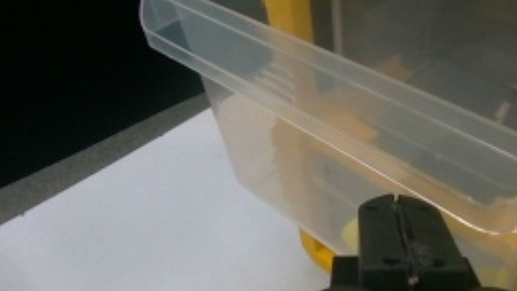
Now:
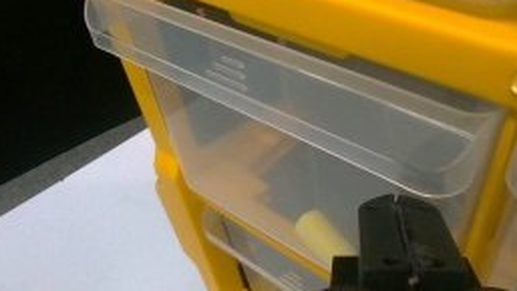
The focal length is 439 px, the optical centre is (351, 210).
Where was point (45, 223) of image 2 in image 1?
[148, 173]
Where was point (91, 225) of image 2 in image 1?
[188, 177]
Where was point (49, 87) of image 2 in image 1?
[129, 59]
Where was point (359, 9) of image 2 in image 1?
out of view
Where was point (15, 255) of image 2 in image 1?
[123, 199]
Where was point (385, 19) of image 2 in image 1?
out of view
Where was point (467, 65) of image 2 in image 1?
out of view
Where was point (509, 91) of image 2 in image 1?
out of view
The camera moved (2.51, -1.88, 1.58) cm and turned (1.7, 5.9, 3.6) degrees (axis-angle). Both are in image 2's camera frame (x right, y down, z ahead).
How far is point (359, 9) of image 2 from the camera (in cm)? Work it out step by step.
In image 1: out of view, so can't triangulate
Estimated depth ≈ 8.5 cm
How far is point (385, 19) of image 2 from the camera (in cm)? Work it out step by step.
In image 1: out of view, so can't triangulate
Estimated depth ≈ 8.3 cm
